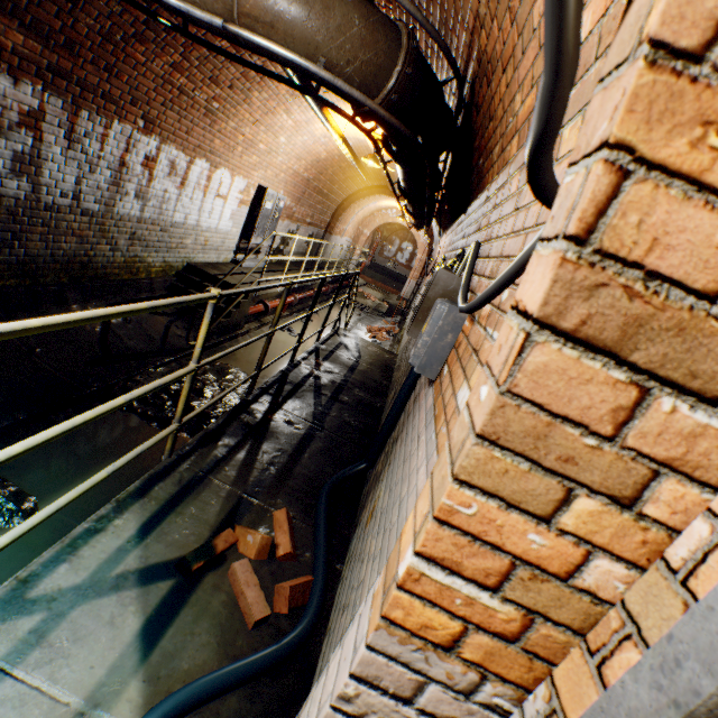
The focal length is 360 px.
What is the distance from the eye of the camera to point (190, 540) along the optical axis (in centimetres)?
203

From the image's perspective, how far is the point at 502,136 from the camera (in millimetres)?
1951

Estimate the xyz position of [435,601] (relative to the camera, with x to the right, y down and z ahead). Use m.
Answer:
(0.12, 0.38, 0.57)

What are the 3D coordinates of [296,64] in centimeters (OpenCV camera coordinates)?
(-34, -161, 196)

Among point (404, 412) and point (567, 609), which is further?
point (404, 412)

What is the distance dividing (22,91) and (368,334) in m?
8.85

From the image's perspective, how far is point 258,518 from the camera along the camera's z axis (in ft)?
7.72

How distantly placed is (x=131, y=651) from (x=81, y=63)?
205 inches

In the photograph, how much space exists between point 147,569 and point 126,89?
17.2ft

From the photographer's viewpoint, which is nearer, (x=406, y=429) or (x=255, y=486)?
(x=406, y=429)

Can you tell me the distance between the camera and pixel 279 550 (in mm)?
2145

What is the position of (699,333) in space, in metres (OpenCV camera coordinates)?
(0.39, -0.03, 0.41)

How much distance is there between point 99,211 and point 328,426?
4.29 metres

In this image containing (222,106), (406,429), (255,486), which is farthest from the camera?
(222,106)

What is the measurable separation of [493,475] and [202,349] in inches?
83.2

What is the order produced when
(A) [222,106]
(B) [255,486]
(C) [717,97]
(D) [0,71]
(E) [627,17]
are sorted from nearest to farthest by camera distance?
(C) [717,97], (E) [627,17], (B) [255,486], (D) [0,71], (A) [222,106]

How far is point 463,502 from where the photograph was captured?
513mm

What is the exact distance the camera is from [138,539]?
1919mm

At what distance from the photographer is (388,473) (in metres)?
2.19

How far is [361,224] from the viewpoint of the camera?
2045 centimetres

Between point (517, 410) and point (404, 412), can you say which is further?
point (404, 412)

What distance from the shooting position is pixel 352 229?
19406mm

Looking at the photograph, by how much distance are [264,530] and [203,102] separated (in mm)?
6003
